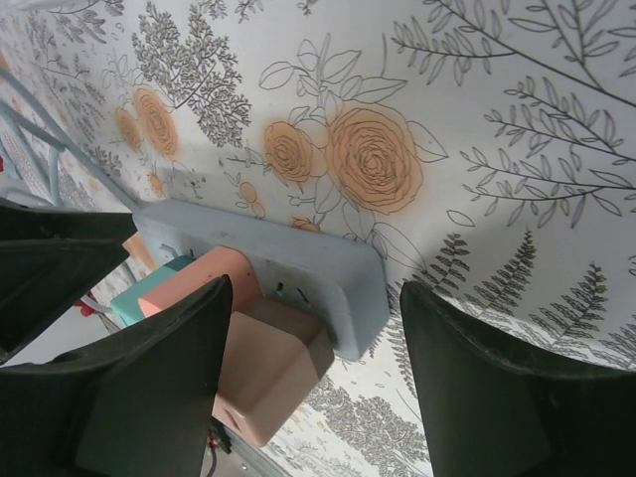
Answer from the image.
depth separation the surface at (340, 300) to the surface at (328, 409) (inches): 5.0
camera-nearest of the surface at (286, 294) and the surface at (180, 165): surface at (286, 294)
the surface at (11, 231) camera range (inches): 10.9
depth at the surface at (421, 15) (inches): 4.0
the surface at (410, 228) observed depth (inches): 5.5
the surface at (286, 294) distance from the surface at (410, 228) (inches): 2.2
